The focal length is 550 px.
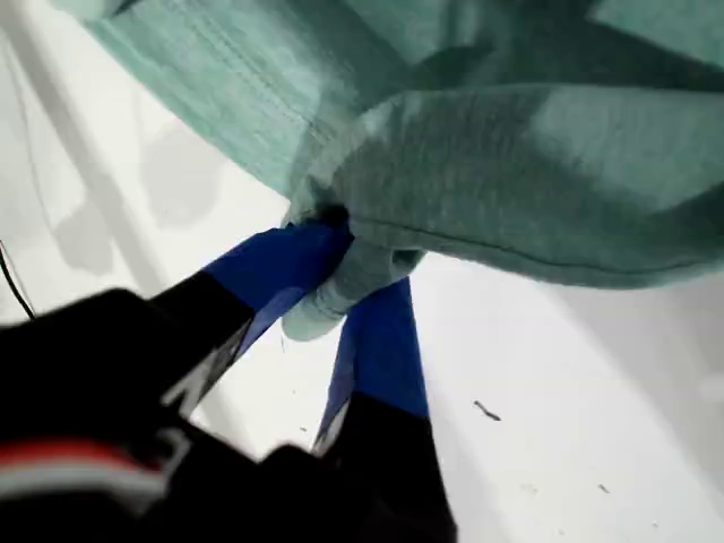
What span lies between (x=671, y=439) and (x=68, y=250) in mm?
375

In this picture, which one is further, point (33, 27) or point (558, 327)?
point (33, 27)

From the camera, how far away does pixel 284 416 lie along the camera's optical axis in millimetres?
317

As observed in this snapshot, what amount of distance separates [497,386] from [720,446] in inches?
2.75

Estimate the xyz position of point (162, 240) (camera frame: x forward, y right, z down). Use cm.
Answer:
(30.7, -10.8, -1.7)

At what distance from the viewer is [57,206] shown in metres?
0.366

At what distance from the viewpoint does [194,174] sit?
260 millimetres

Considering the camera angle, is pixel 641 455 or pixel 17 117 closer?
pixel 641 455

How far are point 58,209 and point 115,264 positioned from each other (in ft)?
0.185

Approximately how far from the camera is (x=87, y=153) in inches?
12.15

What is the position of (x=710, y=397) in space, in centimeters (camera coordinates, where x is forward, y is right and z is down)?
(16.1, 10.1, 3.6)

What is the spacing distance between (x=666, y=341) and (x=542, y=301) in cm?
3.6

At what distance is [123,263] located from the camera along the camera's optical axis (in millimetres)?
350

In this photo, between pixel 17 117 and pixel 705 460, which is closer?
pixel 705 460

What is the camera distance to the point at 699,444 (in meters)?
0.171

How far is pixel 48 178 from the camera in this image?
0.354m

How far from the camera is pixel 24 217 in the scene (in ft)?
1.349
